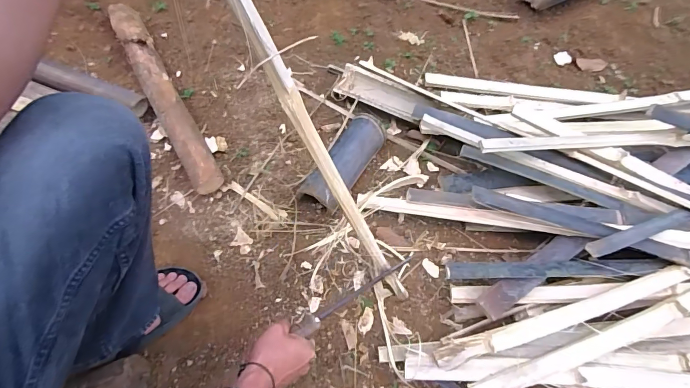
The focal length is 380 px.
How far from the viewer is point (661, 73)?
42.83 inches

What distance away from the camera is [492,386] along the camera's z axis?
665 millimetres

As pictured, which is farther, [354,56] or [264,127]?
[354,56]

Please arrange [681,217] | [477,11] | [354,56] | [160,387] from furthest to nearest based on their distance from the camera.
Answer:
[477,11]
[354,56]
[681,217]
[160,387]

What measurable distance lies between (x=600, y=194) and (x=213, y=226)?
80.0 centimetres

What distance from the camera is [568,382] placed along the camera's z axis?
0.669 m

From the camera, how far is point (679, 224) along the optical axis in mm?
736

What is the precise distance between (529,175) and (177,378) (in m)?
0.777

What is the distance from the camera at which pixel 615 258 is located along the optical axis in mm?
739

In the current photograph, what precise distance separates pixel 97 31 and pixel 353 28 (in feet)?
2.215

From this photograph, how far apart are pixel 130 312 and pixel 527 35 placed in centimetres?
118.1

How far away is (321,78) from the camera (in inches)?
38.59

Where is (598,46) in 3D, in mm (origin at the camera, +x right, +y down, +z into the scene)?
(731, -427, 1114)

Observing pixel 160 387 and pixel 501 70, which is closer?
pixel 160 387

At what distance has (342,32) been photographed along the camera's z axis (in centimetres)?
106.7

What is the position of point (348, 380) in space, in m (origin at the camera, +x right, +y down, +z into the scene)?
(0.006, 0.336, 0.701)

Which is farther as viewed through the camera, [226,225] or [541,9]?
[541,9]

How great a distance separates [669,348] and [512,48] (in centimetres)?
78.9

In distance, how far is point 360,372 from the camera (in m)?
0.709

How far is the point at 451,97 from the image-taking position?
964 mm

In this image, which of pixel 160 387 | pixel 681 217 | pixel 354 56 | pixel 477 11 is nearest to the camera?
pixel 160 387

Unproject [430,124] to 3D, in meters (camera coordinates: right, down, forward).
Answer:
(0.186, -0.154, 0.840)

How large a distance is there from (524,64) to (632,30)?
0.369 m
